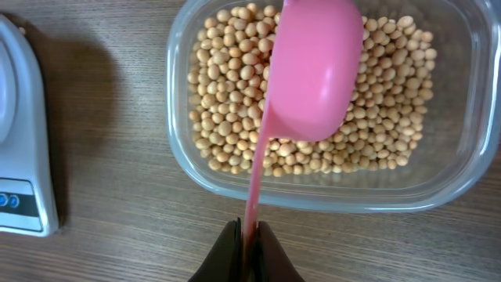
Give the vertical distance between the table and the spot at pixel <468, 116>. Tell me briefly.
Relative to the table, the height of the spot at pixel <468, 116> is 0.066 meters.

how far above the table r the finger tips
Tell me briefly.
The fingertips are 0.115 meters off the table.

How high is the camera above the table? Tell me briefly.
The camera is 0.203 meters above the table.

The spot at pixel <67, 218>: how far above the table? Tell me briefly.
Measured up from the table, the spot at pixel <67, 218> is at 0.000 meters.

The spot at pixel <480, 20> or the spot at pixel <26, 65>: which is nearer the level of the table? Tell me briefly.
The one that's lower is the spot at pixel <26, 65>.

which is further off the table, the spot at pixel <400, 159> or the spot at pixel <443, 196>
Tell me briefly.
The one that's higher is the spot at pixel <443, 196>.

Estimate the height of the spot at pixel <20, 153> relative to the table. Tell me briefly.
Relative to the table, the height of the spot at pixel <20, 153> is 0.022 meters.

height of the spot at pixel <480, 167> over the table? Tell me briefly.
Measured up from the table, the spot at pixel <480, 167> is at 0.073 meters.

